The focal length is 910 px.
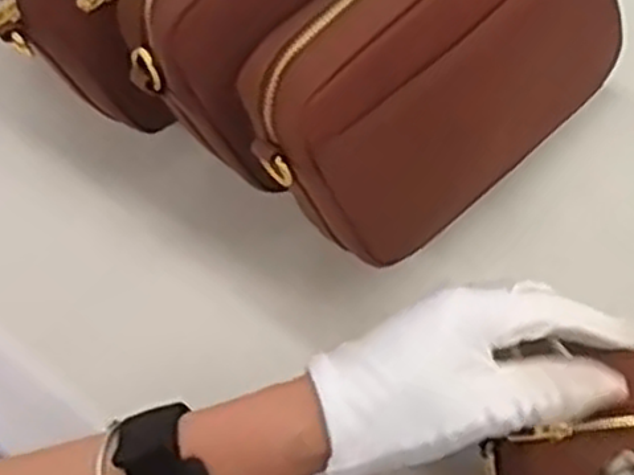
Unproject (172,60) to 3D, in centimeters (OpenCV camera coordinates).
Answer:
(-6.4, -8.1, 42.0)

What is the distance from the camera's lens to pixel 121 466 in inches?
14.23

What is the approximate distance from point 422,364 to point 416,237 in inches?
4.00

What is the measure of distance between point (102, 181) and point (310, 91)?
0.18m

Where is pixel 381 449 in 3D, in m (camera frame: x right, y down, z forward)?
(0.027, 0.082, 0.361)

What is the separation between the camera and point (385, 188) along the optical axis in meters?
0.42

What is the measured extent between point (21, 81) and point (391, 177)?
0.25 meters

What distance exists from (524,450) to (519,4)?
0.661 feet

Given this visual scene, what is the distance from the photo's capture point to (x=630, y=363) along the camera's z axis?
0.37 meters

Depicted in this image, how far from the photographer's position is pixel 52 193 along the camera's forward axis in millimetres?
528

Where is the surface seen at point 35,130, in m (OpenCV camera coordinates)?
(-0.156, -0.062, 0.538)

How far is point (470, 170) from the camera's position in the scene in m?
0.45

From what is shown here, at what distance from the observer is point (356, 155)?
403 millimetres

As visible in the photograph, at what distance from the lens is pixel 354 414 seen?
364 mm

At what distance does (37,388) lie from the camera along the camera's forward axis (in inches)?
19.52

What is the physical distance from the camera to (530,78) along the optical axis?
43.4cm

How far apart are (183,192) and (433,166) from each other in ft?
0.49

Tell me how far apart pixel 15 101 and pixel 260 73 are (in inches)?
8.09
